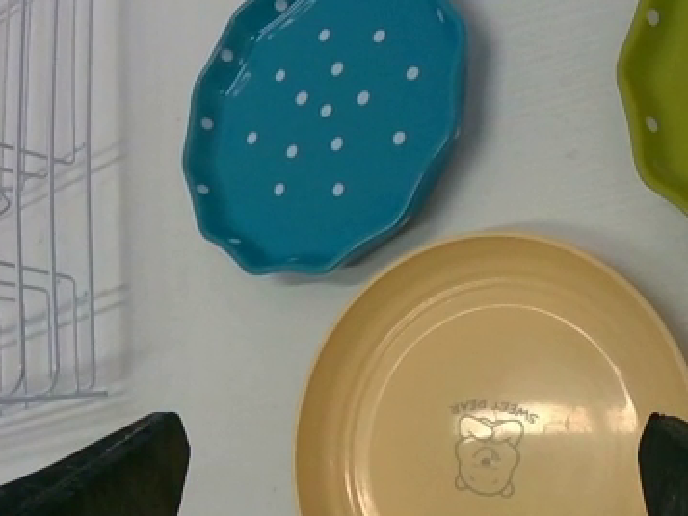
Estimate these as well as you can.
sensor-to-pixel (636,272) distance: 12.8 inches
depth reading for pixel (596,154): 13.7 inches
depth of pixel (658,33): 13.0 inches
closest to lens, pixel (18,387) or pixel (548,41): pixel (548,41)
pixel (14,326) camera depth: 23.4 inches
